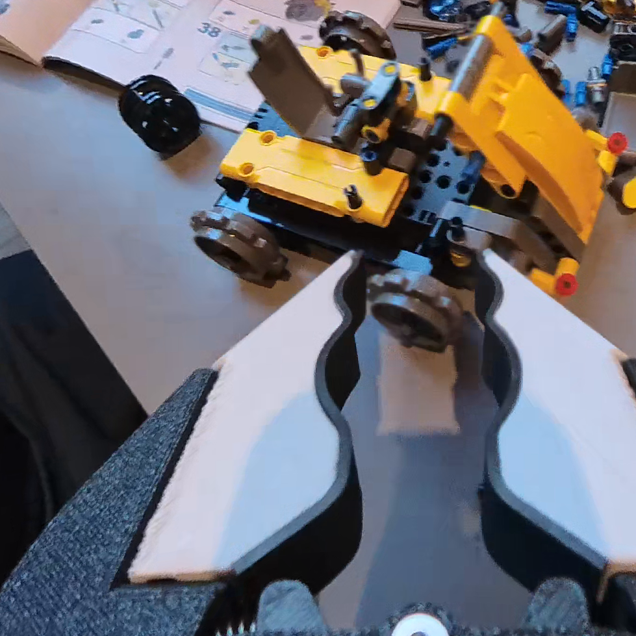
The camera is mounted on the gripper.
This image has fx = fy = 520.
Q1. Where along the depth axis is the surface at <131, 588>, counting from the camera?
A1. 67 millimetres

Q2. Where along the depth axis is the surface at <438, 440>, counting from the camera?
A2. 188 millimetres

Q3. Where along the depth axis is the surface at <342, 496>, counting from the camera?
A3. 72 millimetres

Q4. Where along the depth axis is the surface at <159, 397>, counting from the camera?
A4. 233 millimetres

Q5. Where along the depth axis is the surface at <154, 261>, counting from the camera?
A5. 262 millimetres

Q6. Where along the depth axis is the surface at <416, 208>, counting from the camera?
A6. 193 millimetres

